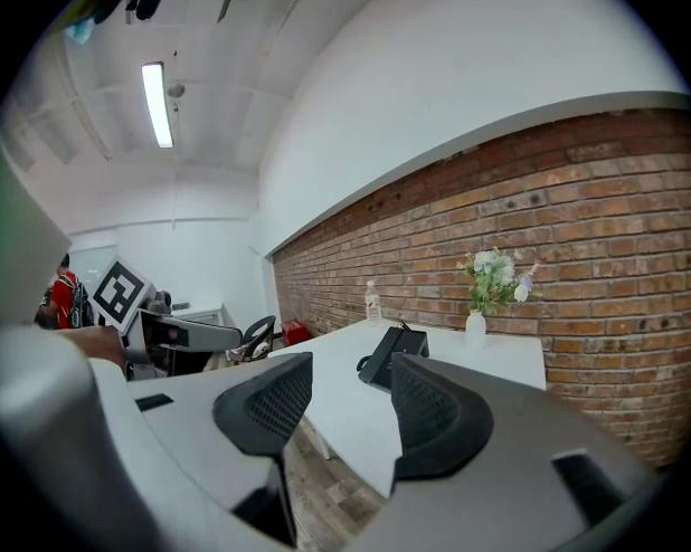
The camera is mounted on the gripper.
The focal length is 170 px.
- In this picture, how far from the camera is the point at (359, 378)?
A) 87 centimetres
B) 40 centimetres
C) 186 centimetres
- B)
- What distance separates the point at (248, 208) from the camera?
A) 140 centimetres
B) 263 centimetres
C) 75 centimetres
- B)
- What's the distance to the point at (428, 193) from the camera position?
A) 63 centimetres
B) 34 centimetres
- A)
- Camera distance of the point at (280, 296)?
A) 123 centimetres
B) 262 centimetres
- B)
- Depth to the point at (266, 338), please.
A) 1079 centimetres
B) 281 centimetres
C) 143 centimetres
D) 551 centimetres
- C)
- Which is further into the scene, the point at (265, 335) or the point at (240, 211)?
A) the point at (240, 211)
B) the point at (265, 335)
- A)
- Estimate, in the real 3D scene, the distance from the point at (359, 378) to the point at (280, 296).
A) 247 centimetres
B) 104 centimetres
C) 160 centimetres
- A)
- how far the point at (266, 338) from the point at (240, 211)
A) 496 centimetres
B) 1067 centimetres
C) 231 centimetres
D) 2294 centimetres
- C)
